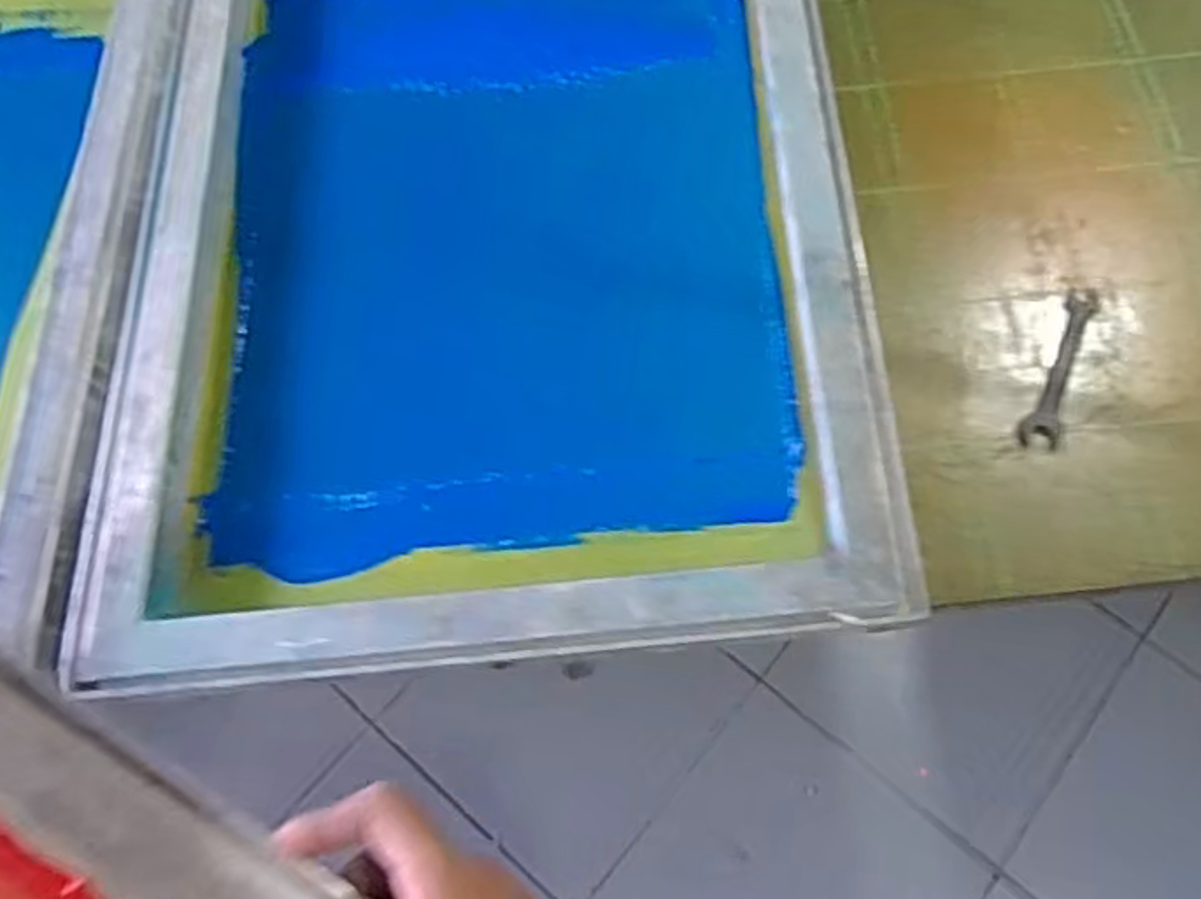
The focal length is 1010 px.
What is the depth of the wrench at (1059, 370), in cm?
64.9
